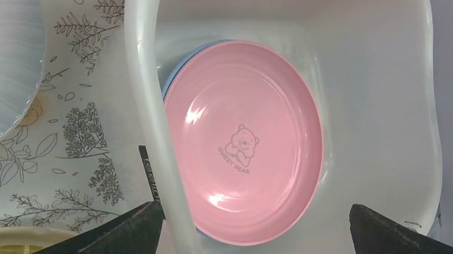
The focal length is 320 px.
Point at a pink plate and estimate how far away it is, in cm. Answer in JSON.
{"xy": [241, 108], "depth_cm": 33.2}
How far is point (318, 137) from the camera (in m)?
0.38
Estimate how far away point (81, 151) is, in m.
0.25
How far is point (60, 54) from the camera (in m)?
0.24
